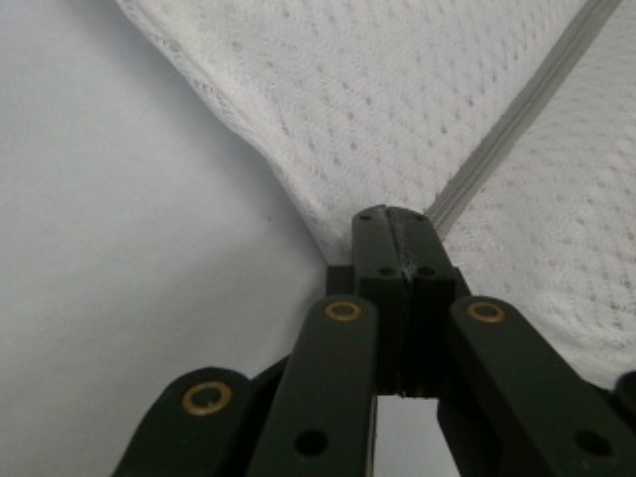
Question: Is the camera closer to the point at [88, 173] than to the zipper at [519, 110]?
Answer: Yes.

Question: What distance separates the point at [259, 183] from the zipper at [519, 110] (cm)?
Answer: About 11.0 centimeters.

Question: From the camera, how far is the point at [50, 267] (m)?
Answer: About 0.084 meters.

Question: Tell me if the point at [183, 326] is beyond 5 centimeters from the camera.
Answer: Yes.

